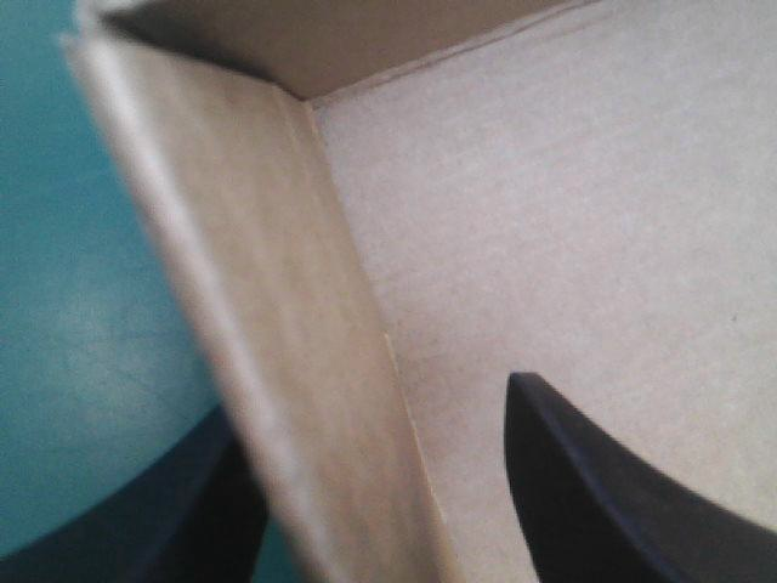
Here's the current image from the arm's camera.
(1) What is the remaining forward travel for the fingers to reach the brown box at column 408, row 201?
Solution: Something like 3.7 cm.
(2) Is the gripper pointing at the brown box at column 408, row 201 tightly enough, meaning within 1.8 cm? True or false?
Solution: False
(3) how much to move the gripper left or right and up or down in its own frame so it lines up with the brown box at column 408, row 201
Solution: It's 0.5 cm right and 3.5 cm up.
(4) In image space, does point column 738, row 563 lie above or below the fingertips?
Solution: Point column 738, row 563 appears below the fingertips in the photo.
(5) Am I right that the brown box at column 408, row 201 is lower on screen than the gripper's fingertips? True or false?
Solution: False.
